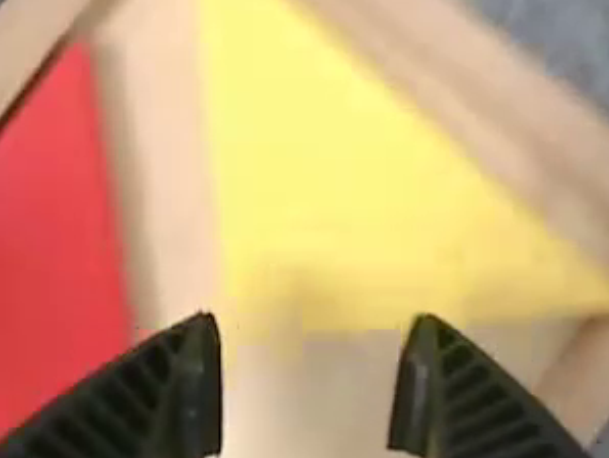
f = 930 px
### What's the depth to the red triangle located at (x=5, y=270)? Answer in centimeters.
15.6 centimeters

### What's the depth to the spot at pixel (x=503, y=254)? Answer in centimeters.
17.0 centimeters

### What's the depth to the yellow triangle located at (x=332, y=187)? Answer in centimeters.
16.5 centimeters

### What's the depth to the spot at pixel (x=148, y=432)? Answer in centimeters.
10.5 centimeters

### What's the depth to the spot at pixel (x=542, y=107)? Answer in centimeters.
16.6 centimeters

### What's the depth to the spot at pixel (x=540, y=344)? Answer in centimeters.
17.6 centimeters

